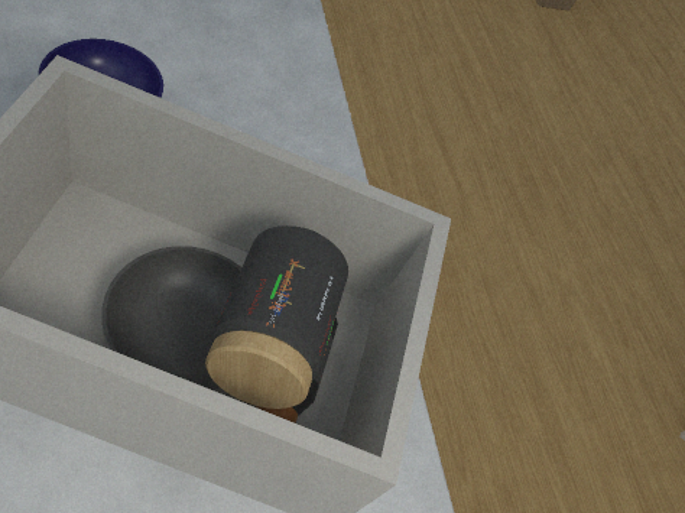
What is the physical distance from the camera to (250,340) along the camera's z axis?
1.189ft

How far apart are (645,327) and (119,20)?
56.59 inches

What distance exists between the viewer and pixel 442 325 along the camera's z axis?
142.5 centimetres

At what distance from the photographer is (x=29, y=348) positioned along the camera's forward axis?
12.83 inches

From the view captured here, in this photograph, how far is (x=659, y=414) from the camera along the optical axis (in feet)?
4.836

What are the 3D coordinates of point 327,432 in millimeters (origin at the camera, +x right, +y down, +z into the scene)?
(-11, 131, 464)

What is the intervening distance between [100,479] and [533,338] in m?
1.240

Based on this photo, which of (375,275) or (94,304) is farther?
(375,275)

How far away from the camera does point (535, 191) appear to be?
1.779 m

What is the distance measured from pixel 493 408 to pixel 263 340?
1.081 m

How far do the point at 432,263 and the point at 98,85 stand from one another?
0.851 feet

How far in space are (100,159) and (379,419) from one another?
296 mm

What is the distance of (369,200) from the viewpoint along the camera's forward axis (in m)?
0.450

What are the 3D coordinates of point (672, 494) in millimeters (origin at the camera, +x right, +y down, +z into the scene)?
(692, 501, 1362)

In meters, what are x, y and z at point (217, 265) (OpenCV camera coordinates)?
(-0.098, 0.007, 0.488)

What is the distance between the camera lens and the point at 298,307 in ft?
1.253

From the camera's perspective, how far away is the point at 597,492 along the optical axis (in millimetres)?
1310

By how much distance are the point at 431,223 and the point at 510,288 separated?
115.5 centimetres

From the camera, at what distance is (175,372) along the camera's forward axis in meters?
0.448

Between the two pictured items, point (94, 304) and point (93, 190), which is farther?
point (93, 190)
